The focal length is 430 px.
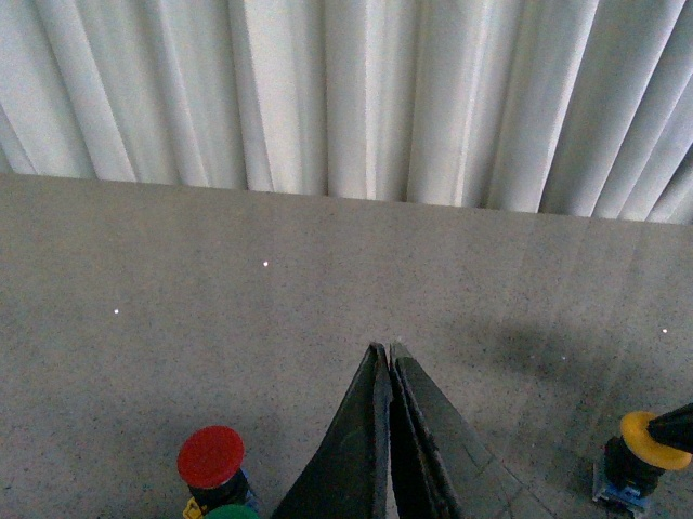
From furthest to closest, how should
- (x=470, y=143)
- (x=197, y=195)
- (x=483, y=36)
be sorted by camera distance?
(x=197, y=195), (x=470, y=143), (x=483, y=36)

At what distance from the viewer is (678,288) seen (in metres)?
0.510

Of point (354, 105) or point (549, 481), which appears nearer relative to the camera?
point (549, 481)

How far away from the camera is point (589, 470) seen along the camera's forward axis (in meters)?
0.307

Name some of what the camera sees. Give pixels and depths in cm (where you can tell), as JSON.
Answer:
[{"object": "green cap", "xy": [233, 513]}, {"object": "button", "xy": [649, 441], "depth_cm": 25.7}]

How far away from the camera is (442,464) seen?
6.3cm

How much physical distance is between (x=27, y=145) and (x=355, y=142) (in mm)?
538

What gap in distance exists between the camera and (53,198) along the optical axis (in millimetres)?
692

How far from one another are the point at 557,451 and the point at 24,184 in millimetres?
873

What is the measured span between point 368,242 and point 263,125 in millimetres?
231

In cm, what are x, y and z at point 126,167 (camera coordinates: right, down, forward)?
(-36.9, -16.6, 72.1)

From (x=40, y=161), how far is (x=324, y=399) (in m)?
0.676

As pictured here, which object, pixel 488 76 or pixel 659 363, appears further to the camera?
pixel 488 76

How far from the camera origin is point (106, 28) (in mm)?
596

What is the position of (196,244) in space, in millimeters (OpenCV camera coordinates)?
(-199, -28, 573)

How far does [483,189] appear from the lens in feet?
2.271

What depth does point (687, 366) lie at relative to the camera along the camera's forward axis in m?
0.401

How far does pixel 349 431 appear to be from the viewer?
70 mm
